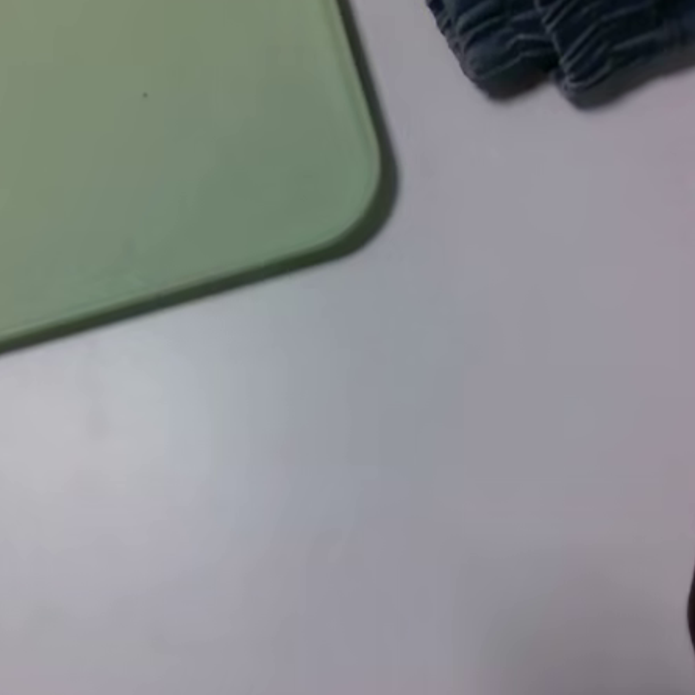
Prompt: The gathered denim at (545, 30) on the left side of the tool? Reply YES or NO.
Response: NO.

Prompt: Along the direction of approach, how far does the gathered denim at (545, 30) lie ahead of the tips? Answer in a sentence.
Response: Moving straight along its axis, the tool tip reaches the level of the gathered denim at (545, 30) after 225 mm.

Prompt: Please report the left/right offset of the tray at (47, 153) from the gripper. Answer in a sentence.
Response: The TCP must translate sideways to align with the tray at (47, 153), by 90 mm to the left.

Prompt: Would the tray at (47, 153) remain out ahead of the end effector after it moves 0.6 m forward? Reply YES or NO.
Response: NO.

